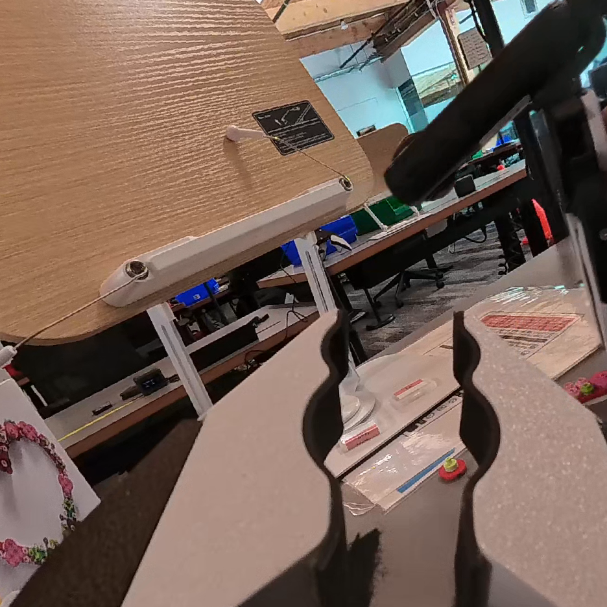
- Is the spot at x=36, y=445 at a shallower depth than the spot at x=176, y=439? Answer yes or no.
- No
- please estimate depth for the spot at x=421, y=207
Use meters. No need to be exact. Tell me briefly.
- Maybe 2.32 m.
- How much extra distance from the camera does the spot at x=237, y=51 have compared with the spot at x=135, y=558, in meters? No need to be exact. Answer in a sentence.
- It's 0.40 m farther away.
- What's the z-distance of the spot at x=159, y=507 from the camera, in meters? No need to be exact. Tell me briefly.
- Around 0.08 m.
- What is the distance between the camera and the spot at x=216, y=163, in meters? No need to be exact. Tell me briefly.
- Approximately 0.40 m.
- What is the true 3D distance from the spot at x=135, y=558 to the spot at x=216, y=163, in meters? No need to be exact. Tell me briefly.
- Roughly 0.36 m in a straight line.
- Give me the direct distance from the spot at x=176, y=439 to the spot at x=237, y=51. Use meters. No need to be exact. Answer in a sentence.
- I get 0.44 m.
